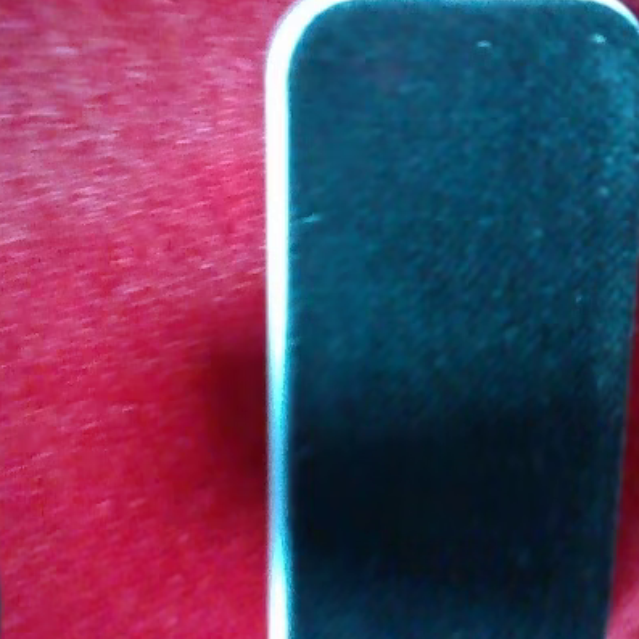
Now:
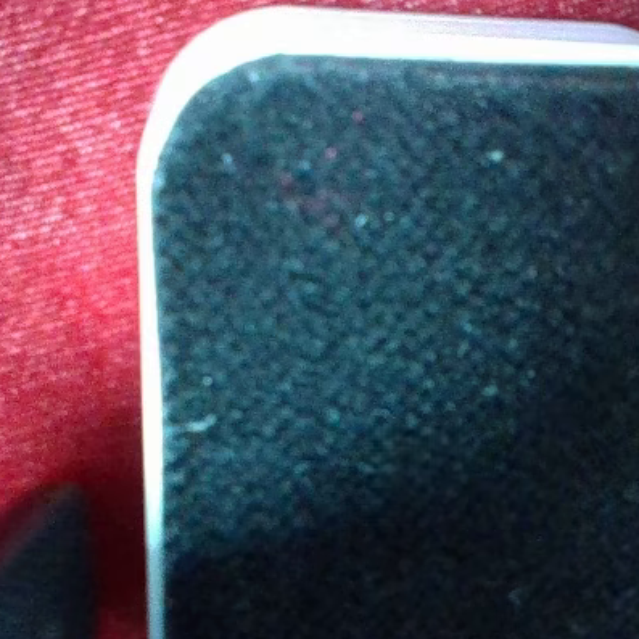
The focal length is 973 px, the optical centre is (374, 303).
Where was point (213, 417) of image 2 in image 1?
[318, 214]
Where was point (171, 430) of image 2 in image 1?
[293, 224]
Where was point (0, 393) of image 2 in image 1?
[165, 252]
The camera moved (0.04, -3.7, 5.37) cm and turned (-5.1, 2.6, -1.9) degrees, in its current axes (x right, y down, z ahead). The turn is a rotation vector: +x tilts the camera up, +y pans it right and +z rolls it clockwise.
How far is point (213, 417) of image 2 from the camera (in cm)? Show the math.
Match in image 1: (318, 214)
Lens distortion: small
Corrected for the turn = (318, 214) rotated by (5.1, -2.6, 1.9) degrees = (277, 123)
Parallax in y = 123 - 417 = -294 px
Pixels from centre = 123 - 303 = -180 px
Depth = (focal length × move down - pixels from centre × move ahead) / parallax = (973 × (-3.7) - (-180) × 5.37) / (-294) = (-3600.1 - (-966.6)) / (-294) = -2633.5 / (-294) = 9.0 cm
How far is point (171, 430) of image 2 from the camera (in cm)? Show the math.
Match in image 1: (293, 224)
Lens distortion: small
Corrected for the turn = (293, 224) rotated by (5.1, -2.6, 1.9) degrees = (251, 132)
Parallax in y = 132 - 430 = -298 px
Pixels from centre = 132 - 303 = -171 px
Depth = (focal length × move down - pixels from centre × move ahead) / parallax = (973 × (-3.7) - (-171) × 5.37) / (-298) = (-3600.1 - (-918.27)) / (-298) = -2681.83 / (-298) = 9.0 cm
